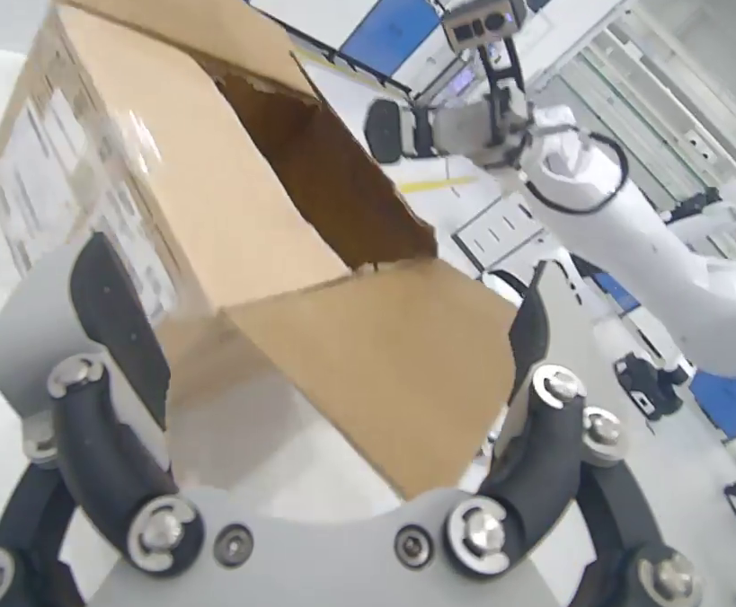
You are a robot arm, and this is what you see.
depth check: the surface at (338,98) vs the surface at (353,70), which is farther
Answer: the surface at (353,70)
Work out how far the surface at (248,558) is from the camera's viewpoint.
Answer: 0.2 ft
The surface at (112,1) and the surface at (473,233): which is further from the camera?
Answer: the surface at (473,233)
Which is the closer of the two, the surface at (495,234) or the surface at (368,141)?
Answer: the surface at (368,141)
